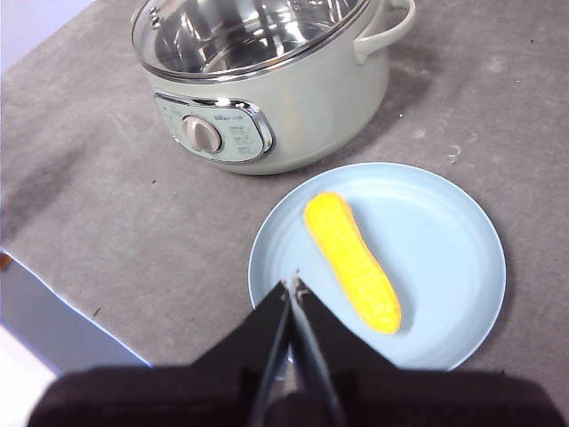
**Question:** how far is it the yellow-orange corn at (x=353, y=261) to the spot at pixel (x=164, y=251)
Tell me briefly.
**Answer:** Approximately 7.7 inches.

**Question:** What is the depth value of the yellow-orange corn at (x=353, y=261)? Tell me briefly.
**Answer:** Roughly 12.7 inches.

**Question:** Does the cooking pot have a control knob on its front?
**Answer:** Yes, there is a round knob on the front panel.

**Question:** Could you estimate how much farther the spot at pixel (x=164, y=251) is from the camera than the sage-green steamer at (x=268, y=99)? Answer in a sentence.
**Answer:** My estimate is 3.2 inches.

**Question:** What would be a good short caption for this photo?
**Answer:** Gripper above a plate beside a cooker

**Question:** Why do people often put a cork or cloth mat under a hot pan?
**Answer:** To protect the table from heat

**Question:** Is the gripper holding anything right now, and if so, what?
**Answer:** Nothing, it looks empty

